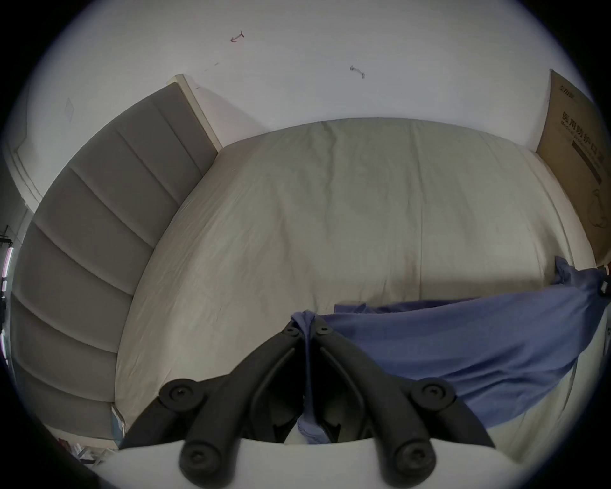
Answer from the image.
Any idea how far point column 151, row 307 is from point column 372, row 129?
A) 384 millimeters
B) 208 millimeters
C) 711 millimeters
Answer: C)
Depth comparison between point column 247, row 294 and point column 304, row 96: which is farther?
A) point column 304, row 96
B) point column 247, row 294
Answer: A)
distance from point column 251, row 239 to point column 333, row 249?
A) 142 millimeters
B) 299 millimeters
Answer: A)
